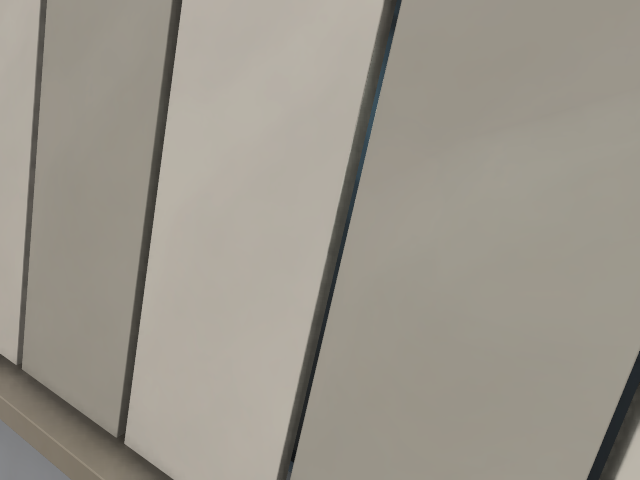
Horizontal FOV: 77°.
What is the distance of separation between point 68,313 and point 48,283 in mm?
61

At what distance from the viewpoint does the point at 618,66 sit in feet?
0.91

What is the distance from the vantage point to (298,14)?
383mm

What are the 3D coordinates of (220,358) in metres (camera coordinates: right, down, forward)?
(-0.116, 0.138, 0.466)

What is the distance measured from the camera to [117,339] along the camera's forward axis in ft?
1.79

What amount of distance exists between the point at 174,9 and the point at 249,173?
0.22 meters

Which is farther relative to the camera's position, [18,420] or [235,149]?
[18,420]

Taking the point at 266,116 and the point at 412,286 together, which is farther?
the point at 266,116

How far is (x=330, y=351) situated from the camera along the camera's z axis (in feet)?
1.31

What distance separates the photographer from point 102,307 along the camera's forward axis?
0.56 meters

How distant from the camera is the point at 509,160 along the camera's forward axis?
1.028 ft

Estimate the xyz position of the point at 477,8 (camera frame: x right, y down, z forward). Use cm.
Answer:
(12.4, -18.2, 31.4)

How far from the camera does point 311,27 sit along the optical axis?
37.8 cm

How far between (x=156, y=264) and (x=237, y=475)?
27.0 cm

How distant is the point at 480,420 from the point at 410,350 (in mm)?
79

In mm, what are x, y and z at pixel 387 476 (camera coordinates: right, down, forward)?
(65, 227, 384)

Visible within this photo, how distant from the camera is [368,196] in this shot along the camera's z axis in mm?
368

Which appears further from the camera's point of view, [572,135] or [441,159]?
[441,159]

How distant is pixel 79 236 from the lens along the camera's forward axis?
564 millimetres

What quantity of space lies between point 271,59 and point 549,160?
0.27 meters

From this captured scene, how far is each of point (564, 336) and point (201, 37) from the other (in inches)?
17.81

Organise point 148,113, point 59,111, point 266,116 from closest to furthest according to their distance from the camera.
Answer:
1. point 266,116
2. point 148,113
3. point 59,111

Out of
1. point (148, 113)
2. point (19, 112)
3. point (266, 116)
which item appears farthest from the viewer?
point (19, 112)
